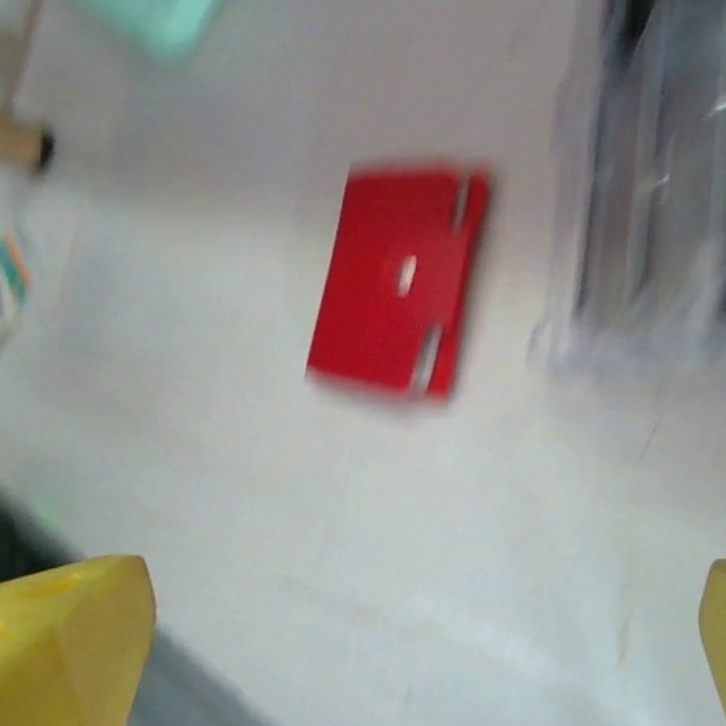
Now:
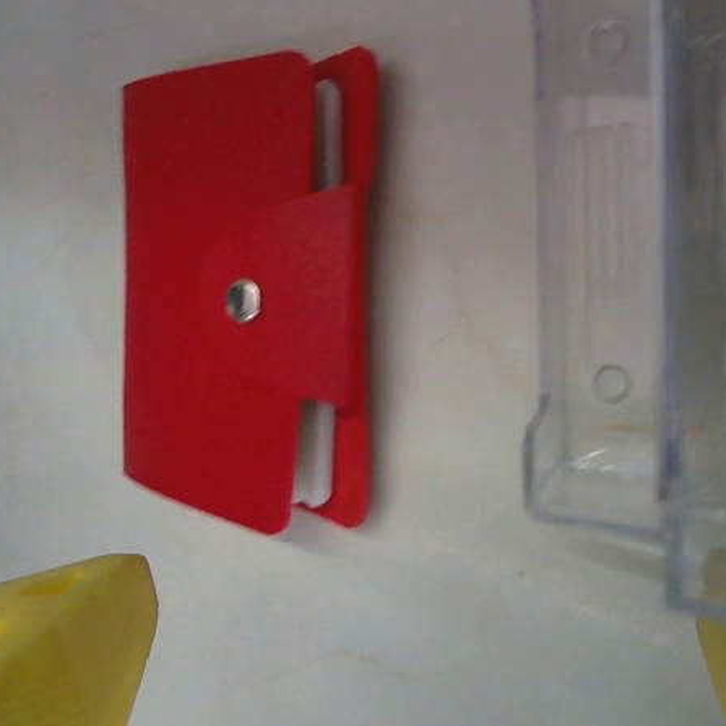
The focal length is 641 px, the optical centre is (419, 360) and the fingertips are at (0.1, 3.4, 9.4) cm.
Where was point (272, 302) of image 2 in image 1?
[418, 280]
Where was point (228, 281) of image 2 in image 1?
[394, 270]
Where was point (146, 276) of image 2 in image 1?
[345, 268]
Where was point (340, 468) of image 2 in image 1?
[438, 363]
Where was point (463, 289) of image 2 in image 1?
[513, 285]
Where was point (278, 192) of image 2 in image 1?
[429, 230]
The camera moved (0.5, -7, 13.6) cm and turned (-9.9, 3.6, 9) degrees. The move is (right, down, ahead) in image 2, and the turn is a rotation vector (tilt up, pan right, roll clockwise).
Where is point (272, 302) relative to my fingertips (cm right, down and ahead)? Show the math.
Same point in image 1: (418, 280)
Lens distortion: small
Without the rotation = (418, 280) rotated by (9.9, -3.6, -9) degrees = (355, 168)
Parallax in y = 168 - 302 = -134 px
Pixels from centre = 168 - 360 = -192 px
Depth = (focal length × move down - pixels from centre × move ahead) / parallax = (641 × (-7) - (-192) × 13.6) / (-134) = (-4487 - (-2611.2)) / (-134) = -1875.8 / (-134) = 14.0 cm
Right of the camera = (x - centre x) × depth / focal length = (272 - 419) × 14.0 / 641 = -3.2 cm
Down from the camera = (y - centre y) × depth / focal length = (302 - 360) × 14.0 / 641 = -1.3 cm
Offset = (right, down, depth) - fingertips = (-3.2, -1.3, 14.0) - (0.1, 3.4, 9.4) = (-3.3, -4.7, 4.6) cm
Between the fingers? no
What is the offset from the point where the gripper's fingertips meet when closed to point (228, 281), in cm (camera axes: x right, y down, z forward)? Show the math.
Same point in image 1: (394, 270)
Lens distortion: small
Without the rotation = (394, 270) rotated by (9.9, -3.6, -9) degrees = (328, 161)
Parallax in y = 161 - 281 = -120 px
Pixels from centre = 161 - 360 = -199 px
Depth = (focal length × move down - pixels from centre × move ahead) / parallax = (641 × (-7) - (-199) × 13.6) / (-120) = (-4487 - (-2706.4)) / (-120) = -1780.6 / (-120) = 14.8 cm
Right of the camera = (x - centre x) × depth / focal length = (228 - 419) × 14.8 / 641 = -4.4 cm
Down from the camera = (y - centre y) × depth / focal length = (281 - 360) × 14.8 / 641 = -1.8 cm
Offset = (right, down, depth) - fingertips = (-4.4, -1.8, 14.8) - (0.1, 3.4, 9.4) = (-4.5, -5.2, 5.4) cm
Between the fingers? no
